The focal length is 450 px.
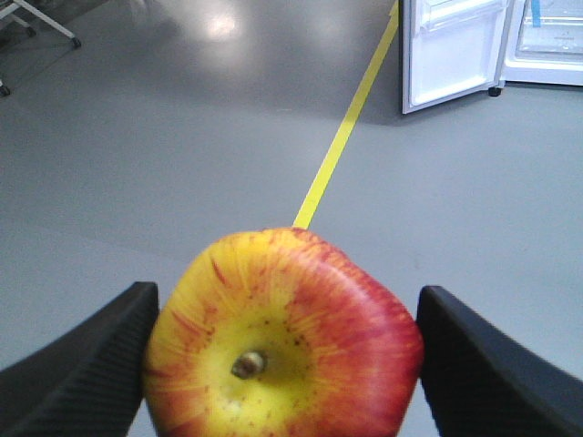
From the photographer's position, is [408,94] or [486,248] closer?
[486,248]

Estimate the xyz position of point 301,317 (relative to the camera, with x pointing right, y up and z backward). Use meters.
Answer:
(0.003, -0.027, -0.107)

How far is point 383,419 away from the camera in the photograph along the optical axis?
0.101 m

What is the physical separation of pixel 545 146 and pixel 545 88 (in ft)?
1.070

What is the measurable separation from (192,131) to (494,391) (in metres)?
2.015

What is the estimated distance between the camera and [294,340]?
108 millimetres

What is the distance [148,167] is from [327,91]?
84.3 centimetres

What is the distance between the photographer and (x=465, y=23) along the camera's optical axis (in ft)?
4.900

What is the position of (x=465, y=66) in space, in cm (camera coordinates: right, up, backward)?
(63.5, 49.6, -163.7)

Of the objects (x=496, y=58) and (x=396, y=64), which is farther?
(x=396, y=64)

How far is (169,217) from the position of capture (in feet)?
5.515

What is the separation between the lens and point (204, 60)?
2.393 meters

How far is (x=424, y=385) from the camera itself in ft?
0.393

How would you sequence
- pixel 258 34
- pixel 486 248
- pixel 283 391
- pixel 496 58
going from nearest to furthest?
pixel 283 391 → pixel 486 248 → pixel 496 58 → pixel 258 34

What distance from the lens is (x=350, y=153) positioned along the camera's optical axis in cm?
171.8

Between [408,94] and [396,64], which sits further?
[396,64]

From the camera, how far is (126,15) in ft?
9.777

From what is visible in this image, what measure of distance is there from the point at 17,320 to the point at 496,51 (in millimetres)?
1885

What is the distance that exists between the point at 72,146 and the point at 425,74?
1.593m

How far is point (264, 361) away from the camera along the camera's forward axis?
111 millimetres

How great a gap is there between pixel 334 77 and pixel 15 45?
2.274 metres

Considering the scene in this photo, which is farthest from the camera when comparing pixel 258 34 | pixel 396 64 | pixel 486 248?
pixel 258 34

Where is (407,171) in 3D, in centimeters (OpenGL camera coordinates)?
(41.7, 11.4, -159.9)
